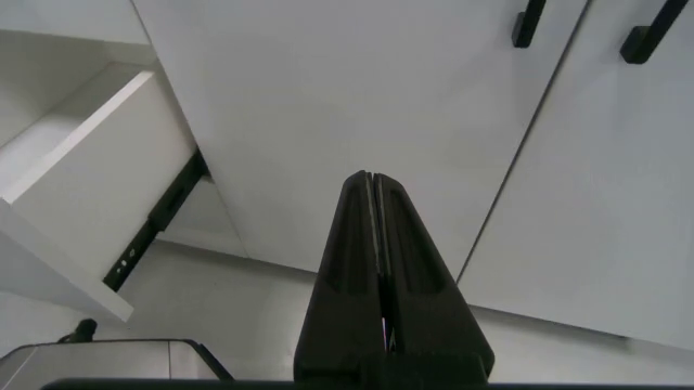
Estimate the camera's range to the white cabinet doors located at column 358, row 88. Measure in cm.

36.1

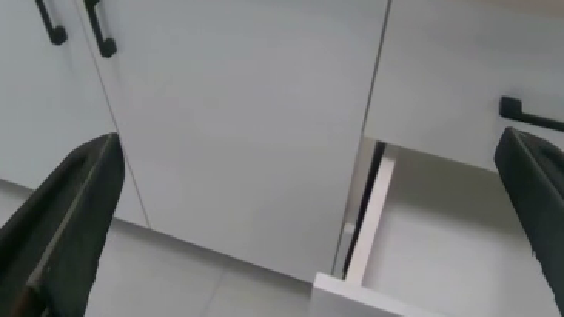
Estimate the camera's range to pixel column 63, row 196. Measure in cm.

9.8

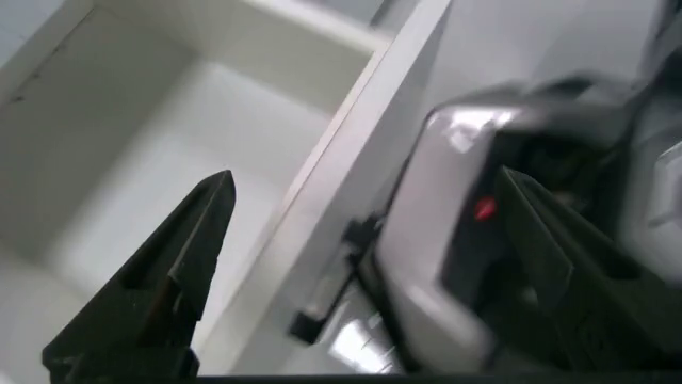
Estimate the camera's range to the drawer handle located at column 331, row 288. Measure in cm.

27.8

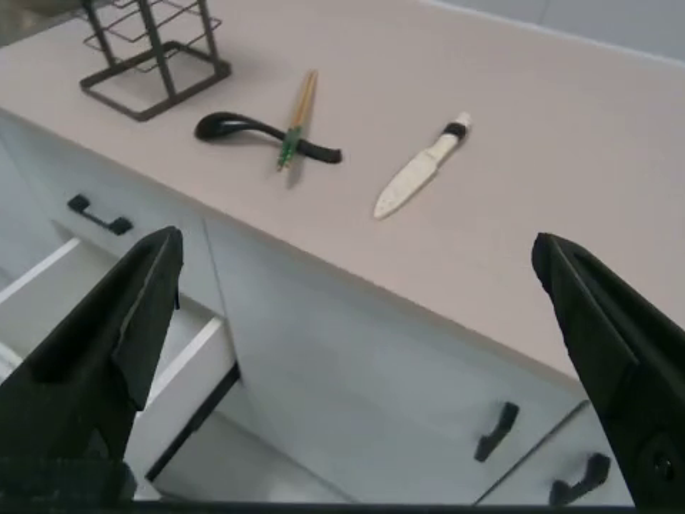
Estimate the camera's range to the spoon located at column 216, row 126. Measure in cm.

49.4

